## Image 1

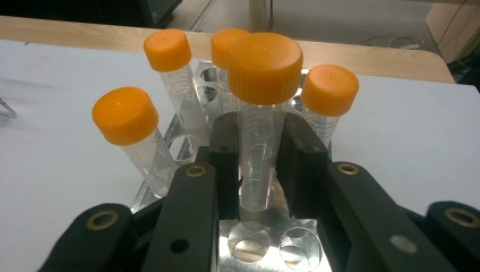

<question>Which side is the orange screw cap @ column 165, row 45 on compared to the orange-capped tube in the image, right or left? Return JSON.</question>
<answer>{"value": "left"}</answer>
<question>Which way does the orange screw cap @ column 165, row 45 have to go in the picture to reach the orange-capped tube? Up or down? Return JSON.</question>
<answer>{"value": "down"}</answer>
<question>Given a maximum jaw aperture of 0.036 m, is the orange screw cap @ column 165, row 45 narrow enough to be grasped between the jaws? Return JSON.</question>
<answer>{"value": true}</answer>
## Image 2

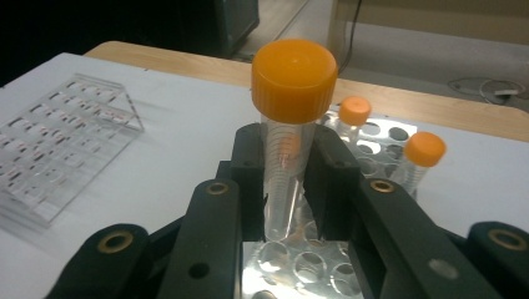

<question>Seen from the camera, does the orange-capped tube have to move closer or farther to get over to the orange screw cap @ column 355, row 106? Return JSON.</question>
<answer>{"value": "farther"}</answer>
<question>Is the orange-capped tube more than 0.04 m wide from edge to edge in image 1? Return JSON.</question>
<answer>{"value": false}</answer>
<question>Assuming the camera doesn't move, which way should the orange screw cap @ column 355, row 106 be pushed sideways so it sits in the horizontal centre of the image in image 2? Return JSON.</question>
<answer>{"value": "left"}</answer>
